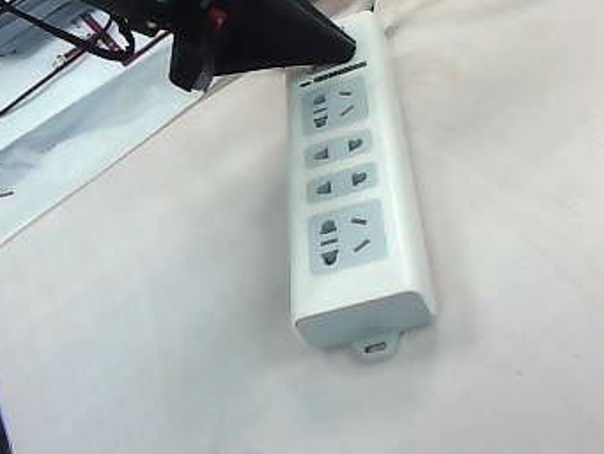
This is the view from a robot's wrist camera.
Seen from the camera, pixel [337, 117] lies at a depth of 15.7 in.
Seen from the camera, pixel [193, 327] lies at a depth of 15.8 in.
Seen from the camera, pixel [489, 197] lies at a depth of 14.9 in.
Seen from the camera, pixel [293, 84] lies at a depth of 16.9 in.
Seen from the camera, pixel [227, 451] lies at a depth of 13.8 in.
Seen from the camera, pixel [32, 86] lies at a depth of 21.6 in.
